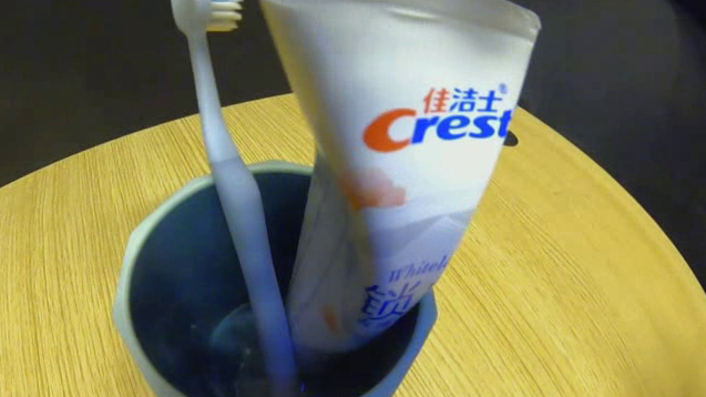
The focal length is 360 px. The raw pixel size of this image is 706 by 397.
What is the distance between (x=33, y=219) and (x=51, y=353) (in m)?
0.160

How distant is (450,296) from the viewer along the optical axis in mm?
274

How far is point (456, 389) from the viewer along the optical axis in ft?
0.706

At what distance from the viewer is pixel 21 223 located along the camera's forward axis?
9.31 inches

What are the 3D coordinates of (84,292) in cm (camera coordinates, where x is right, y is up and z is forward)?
(-21.1, -7.4, 21.3)

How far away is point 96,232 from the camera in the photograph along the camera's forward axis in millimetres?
250

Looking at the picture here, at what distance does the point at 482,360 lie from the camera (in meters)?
0.237

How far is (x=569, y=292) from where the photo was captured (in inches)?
12.16

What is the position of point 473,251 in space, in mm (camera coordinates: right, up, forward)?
(114, -49, 317)

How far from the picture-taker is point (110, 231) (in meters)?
0.253

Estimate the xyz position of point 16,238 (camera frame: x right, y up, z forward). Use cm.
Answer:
(-31.5, -2.0, 22.5)

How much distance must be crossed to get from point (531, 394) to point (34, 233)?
0.473 m

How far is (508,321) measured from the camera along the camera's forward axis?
0.269 meters

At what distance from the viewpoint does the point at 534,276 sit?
1.024 feet

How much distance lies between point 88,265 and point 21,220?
4.59 inches
